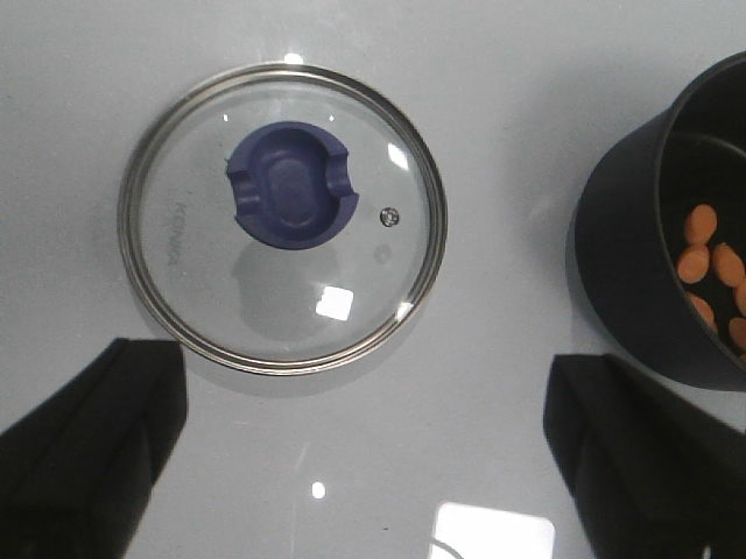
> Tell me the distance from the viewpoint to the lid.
About 26.6cm.
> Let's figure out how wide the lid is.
About 17.4cm.
